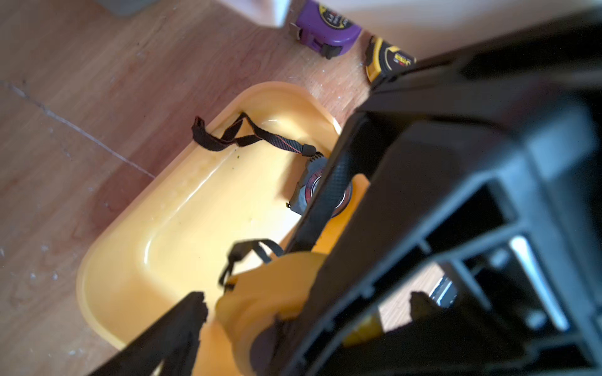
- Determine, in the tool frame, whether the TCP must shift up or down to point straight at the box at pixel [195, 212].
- Move the gripper down.
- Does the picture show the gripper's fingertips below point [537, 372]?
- Nope.
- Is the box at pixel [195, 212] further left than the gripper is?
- yep
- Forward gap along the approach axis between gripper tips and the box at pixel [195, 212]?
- Around 13.0 cm forward.
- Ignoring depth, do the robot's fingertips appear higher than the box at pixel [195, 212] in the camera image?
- Nope.
